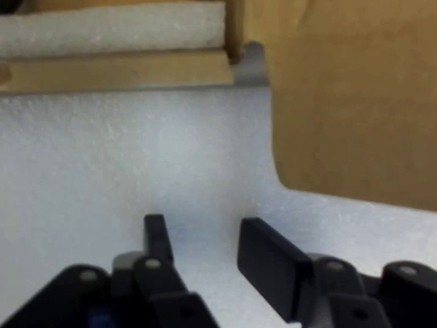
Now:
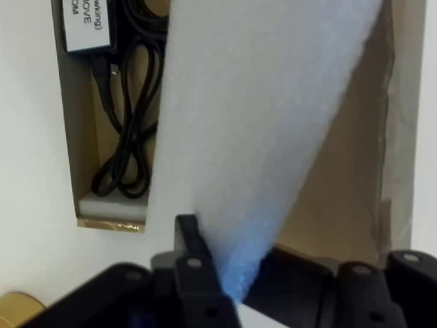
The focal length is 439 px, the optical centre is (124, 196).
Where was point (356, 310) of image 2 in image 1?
on the gripper
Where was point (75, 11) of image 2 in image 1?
out of view
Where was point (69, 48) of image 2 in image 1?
out of view
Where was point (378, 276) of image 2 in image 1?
on the gripper
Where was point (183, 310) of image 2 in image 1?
on the gripper
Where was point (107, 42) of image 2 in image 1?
out of view
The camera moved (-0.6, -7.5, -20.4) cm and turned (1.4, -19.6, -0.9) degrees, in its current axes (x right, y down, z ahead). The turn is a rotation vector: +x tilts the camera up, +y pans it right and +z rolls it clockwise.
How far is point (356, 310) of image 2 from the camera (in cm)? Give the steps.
Same point in image 1: it moves with the camera, so can't triangulate
Depth by eye ≈ 10.0 cm
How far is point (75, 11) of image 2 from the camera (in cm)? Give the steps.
Same point in image 1: out of view, so can't triangulate
Depth by eye ≈ 31.5 cm
